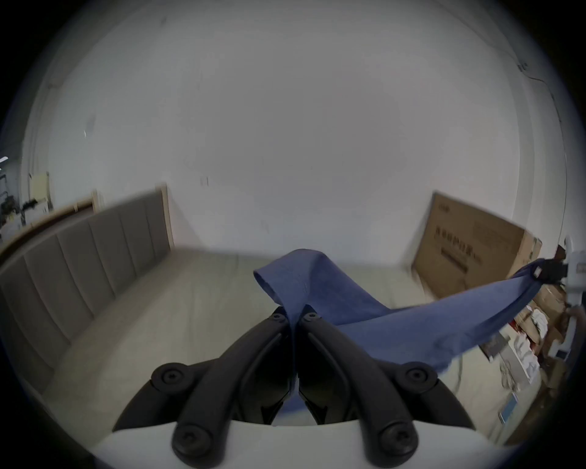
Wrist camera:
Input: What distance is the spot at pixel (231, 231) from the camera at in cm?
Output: around 89.2 cm
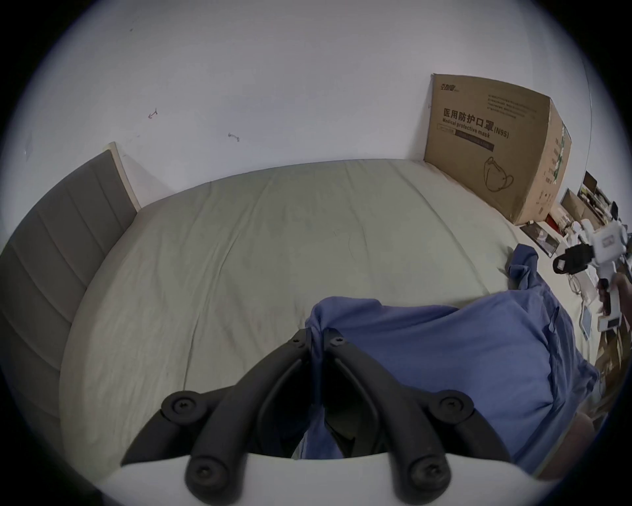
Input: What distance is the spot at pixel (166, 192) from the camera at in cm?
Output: around 67.0 cm
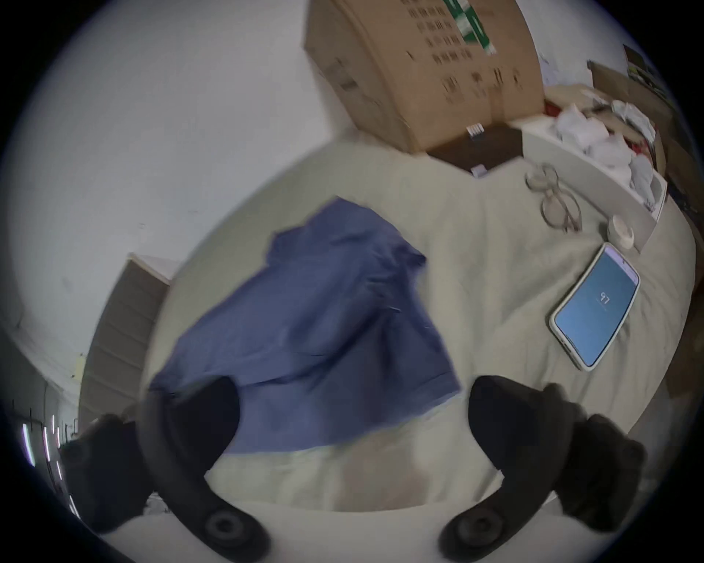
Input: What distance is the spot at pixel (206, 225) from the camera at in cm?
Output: around 96.0 cm
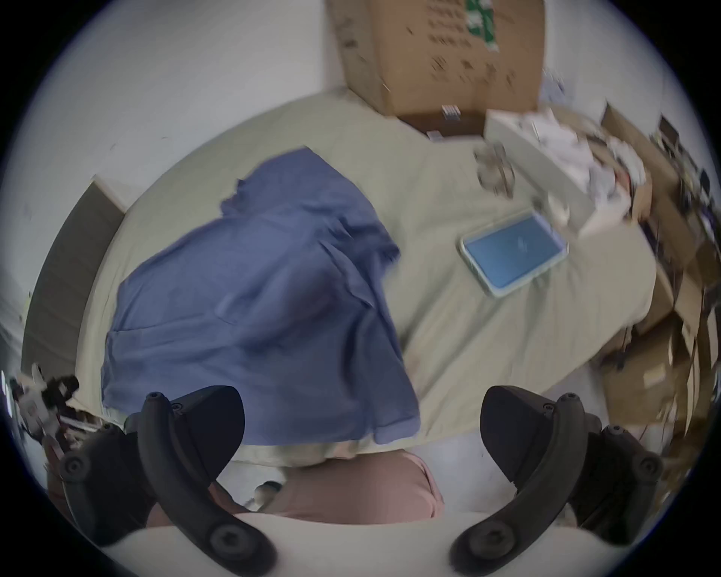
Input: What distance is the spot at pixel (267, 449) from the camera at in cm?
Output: around 15.9 cm
